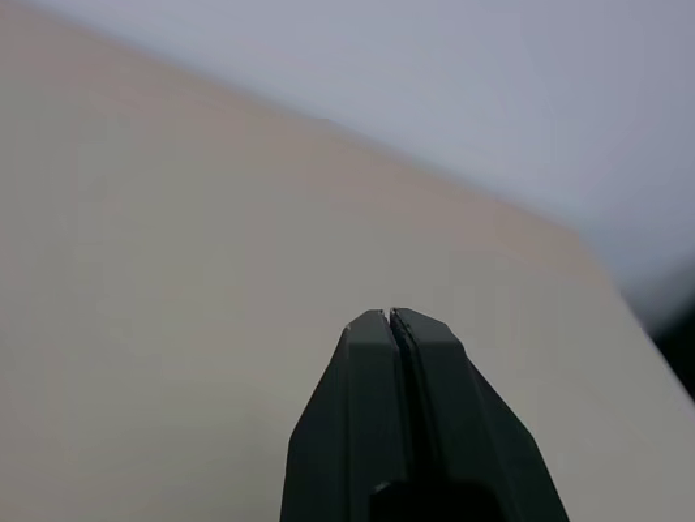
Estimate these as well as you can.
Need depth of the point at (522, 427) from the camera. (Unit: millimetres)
About 68 mm from the camera.
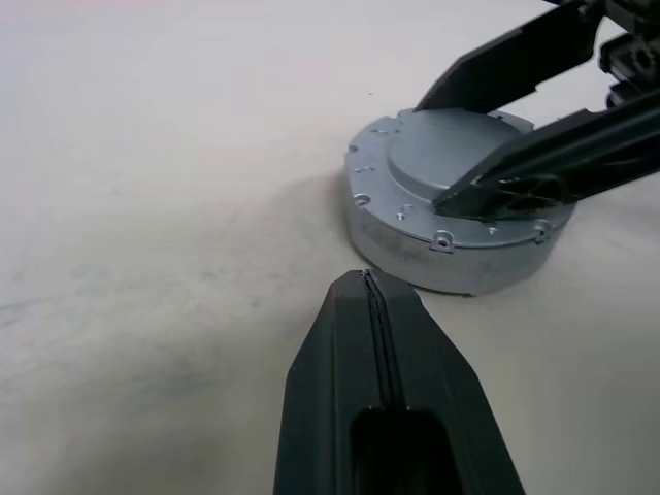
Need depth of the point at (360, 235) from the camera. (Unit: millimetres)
About 159 mm from the camera.
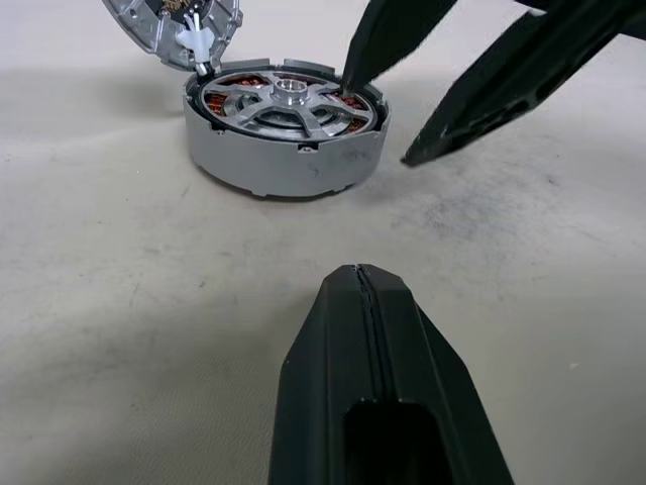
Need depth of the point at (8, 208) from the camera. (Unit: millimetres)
About 137 mm from the camera.
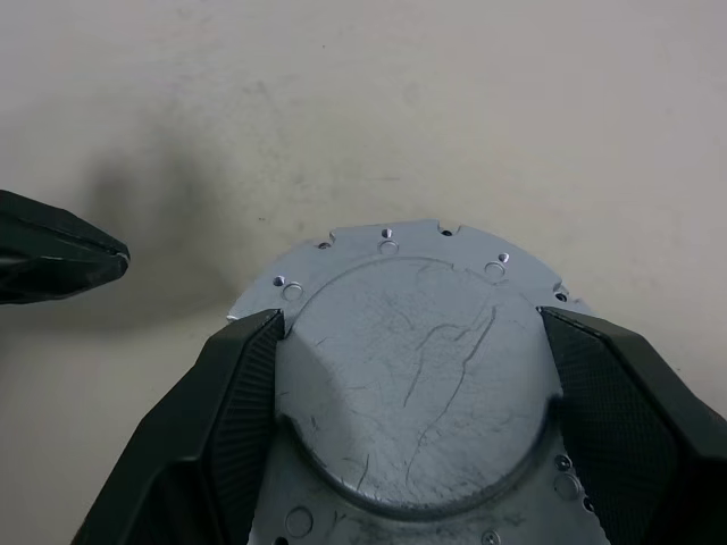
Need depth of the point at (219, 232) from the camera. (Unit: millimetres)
About 168 mm from the camera.
